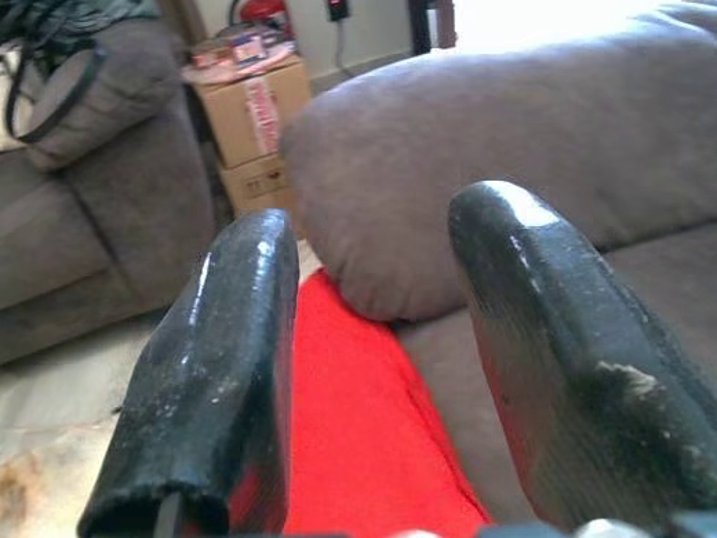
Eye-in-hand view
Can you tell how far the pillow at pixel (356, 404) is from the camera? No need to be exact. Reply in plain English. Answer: Depth: 16 inches.
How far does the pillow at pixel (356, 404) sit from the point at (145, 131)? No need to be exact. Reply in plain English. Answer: Estimated: 27 inches.
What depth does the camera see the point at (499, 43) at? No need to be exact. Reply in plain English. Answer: Depth: 22 inches.
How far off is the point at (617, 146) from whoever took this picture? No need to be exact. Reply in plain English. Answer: 19 inches or so.
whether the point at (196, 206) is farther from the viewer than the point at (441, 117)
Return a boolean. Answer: true
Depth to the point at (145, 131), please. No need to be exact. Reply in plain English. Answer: I'd say 36 inches.
